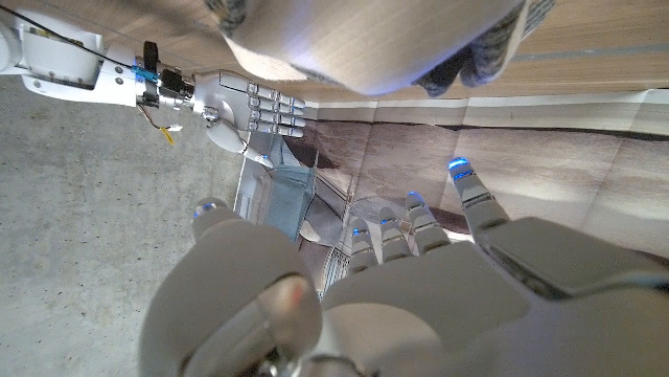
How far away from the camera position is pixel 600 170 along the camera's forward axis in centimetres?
36.2

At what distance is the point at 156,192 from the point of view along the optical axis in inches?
31.54

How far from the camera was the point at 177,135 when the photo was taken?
2.658 ft

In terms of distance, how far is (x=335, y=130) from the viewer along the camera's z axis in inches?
29.64

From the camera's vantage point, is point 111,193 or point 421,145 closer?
point 421,145

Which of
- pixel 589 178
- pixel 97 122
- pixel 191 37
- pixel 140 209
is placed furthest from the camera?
pixel 140 209

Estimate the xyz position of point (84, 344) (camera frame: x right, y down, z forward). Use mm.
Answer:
(-830, 435, 765)

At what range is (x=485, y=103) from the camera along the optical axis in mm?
466

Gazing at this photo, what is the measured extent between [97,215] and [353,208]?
30.31 inches

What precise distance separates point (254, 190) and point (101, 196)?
449 mm

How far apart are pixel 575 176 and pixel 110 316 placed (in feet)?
4.28

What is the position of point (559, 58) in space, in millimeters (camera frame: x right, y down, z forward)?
(284, -165, 293)

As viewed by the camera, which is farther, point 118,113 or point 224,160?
point 224,160

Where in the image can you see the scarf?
(365, 42)

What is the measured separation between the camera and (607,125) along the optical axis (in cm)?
34.9

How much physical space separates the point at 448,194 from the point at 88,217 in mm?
993

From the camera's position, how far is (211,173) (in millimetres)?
931

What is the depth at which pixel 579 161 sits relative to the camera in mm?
371
